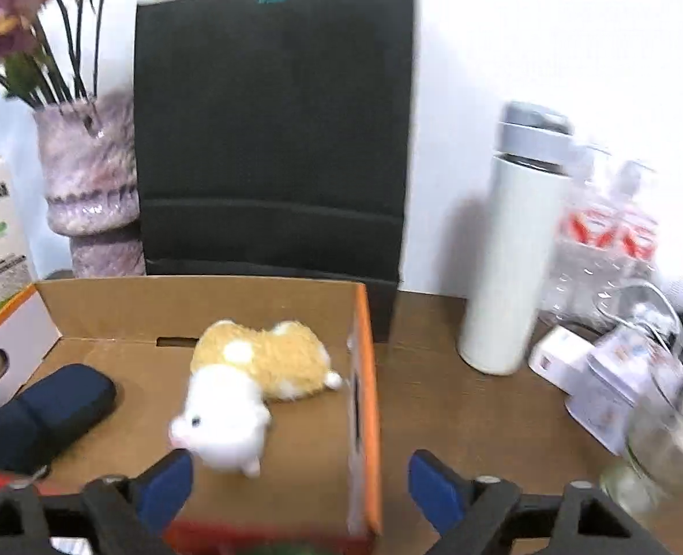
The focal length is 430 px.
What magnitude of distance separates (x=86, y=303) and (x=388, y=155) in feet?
1.025

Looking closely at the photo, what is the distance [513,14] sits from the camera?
0.363 m

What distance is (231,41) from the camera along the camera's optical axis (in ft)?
1.060

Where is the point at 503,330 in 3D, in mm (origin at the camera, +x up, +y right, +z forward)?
(-42, 144, 358)

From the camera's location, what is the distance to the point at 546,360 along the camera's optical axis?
14.71 inches

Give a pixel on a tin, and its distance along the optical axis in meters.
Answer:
(618, 389), 0.285 meters

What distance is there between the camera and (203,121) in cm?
35.2

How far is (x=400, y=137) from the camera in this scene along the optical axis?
32.8 centimetres

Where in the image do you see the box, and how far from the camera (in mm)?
(197, 303), 372 mm

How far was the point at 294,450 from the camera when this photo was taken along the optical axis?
0.930 ft

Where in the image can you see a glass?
(664, 441)

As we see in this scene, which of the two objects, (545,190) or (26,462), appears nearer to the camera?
(26,462)

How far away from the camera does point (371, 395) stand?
0.232 m

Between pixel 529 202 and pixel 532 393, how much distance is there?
0.171 meters

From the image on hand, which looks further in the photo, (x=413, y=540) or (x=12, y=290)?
(x=12, y=290)

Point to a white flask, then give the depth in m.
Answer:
(520,239), 0.323 m

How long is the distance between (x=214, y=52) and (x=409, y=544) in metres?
0.404

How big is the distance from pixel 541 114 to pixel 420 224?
0.731ft

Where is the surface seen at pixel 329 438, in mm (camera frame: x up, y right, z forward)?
(-116, -8, 294)

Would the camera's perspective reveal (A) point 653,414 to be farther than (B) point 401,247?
No

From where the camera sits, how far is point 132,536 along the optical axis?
0.188 feet
